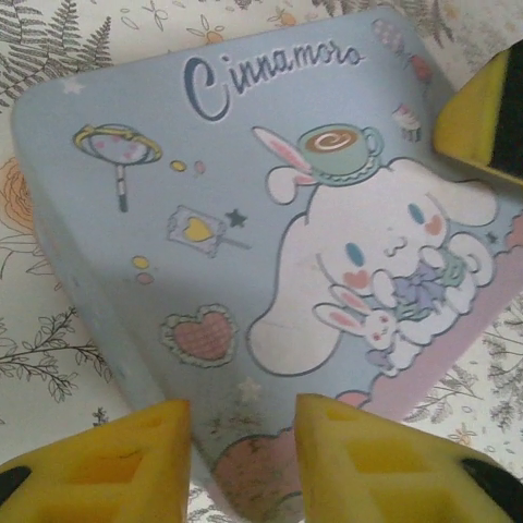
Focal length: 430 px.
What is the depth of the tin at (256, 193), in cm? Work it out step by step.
True span ~ 12.6 cm
Edge pixels: (163, 55), (405, 414)
Span in pixels = sqrt((405 - 163)**2 + (414 - 55)**2) = 433 px
Depth = focal length * true span / span in pixels = 430 * 12.6 / 433 = 12.5 cm
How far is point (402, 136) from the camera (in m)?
0.16
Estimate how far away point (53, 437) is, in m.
0.15
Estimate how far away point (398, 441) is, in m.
0.07
